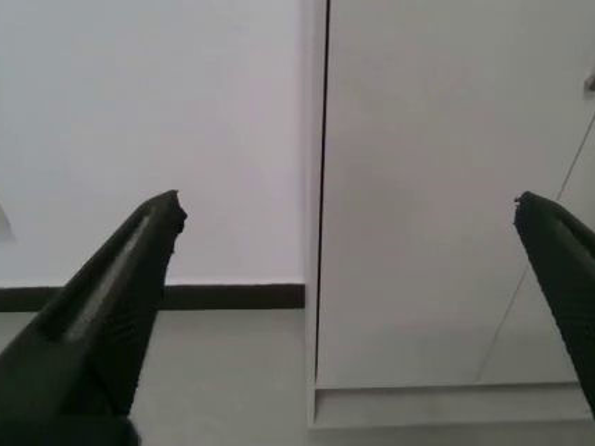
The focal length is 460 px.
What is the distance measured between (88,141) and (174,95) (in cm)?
14.2

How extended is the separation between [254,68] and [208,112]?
3.39 inches

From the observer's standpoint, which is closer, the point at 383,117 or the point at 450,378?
the point at 383,117

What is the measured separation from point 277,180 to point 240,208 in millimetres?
77

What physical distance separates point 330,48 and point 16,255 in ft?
2.195

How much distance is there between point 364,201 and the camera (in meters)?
0.405

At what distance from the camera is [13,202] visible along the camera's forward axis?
2.245ft

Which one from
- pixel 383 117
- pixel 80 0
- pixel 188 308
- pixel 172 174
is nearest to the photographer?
pixel 383 117

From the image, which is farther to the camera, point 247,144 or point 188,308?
point 188,308

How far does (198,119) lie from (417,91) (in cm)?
35.5

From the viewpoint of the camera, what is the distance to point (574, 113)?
1.184ft

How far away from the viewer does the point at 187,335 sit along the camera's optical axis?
798 millimetres

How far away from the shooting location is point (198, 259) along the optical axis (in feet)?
2.512

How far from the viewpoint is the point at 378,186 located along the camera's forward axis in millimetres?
395

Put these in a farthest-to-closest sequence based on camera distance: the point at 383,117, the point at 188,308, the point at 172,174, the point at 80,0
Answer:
1. the point at 188,308
2. the point at 172,174
3. the point at 80,0
4. the point at 383,117

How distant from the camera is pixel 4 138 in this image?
62.3cm

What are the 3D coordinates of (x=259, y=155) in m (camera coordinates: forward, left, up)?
(0.648, 0.055, 0.096)

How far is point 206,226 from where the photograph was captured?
2.371ft

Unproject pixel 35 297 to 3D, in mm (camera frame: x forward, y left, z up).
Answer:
(794, 453, -129)

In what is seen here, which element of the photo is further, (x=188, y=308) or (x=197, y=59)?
(x=188, y=308)

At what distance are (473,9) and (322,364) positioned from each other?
43.0cm

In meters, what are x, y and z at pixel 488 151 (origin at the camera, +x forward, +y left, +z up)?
(0.379, -0.161, 0.061)

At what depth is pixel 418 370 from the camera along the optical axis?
0.593 metres
